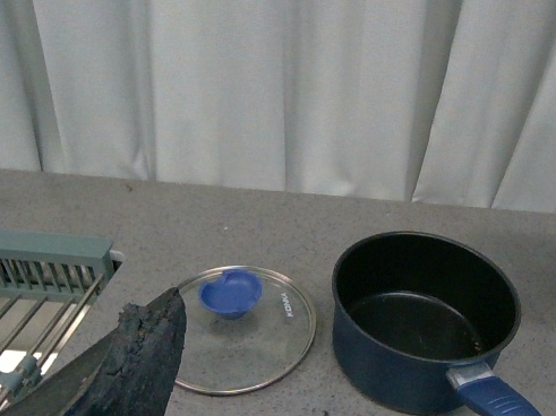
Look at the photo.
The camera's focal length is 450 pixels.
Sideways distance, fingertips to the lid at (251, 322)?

left by 0.090 metres

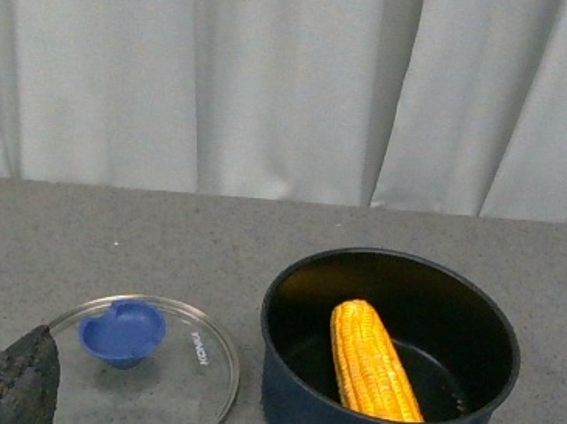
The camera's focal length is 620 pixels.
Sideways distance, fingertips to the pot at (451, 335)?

right by 0.145 metres

